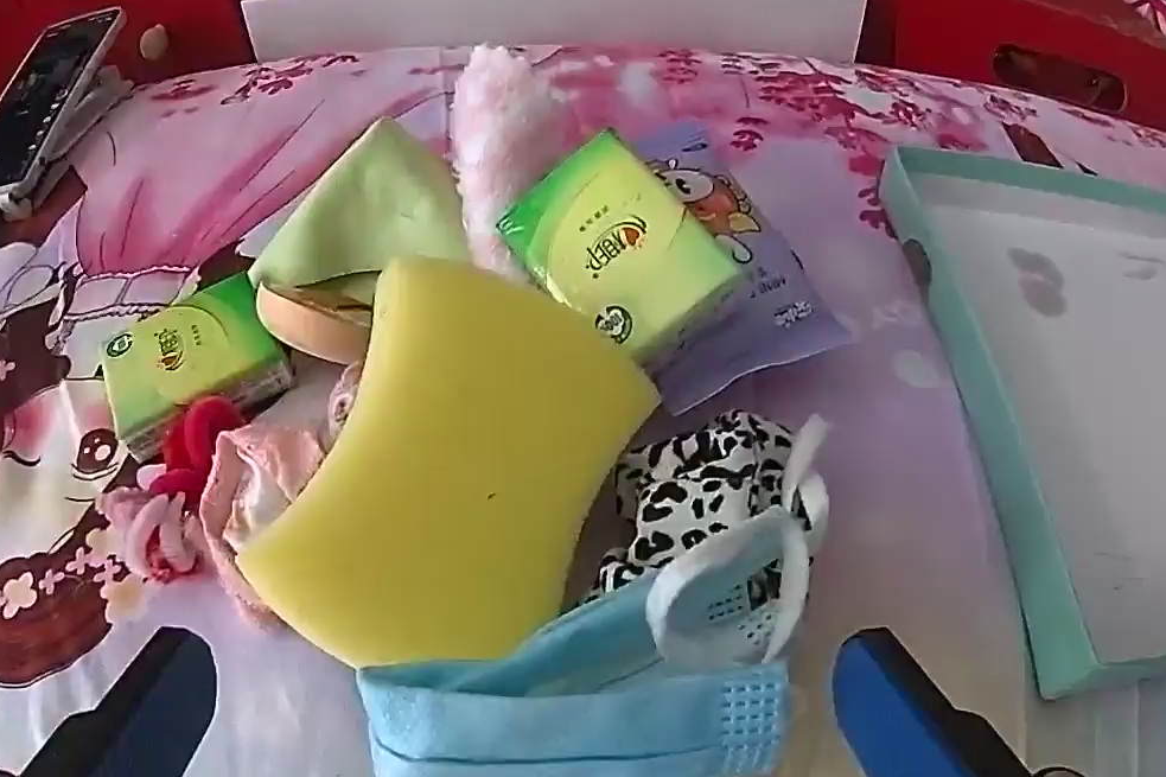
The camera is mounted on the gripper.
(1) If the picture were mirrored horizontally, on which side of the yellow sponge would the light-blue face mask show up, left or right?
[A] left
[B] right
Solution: [A]
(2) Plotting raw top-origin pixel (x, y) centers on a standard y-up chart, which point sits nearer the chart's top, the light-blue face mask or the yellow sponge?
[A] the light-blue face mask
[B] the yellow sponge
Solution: [A]
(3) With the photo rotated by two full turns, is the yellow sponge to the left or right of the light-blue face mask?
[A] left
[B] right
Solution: [A]
